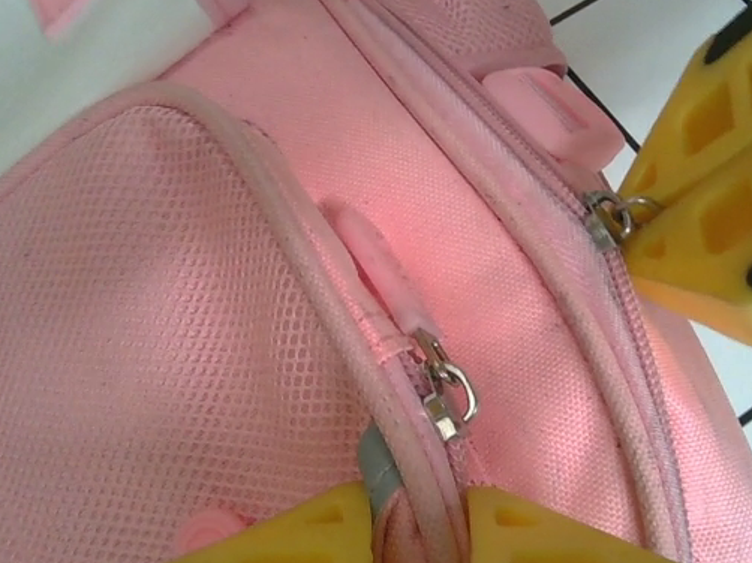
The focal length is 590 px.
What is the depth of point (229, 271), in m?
0.108
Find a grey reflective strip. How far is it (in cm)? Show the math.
Pixel: (379, 470)
Endpoints: (368, 426), (387, 500)
Size in pixels = √((387 - 368)² + (500 - 426)²) = 76 px
Real size ≈ 1.1 cm
Distance = focal length · real size / size in pixels = 590 · 1.1 / 76 = 8.5 cm
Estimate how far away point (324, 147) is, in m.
0.121
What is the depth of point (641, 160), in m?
0.111
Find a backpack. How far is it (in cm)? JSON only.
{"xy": [262, 216], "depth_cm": 10.3}
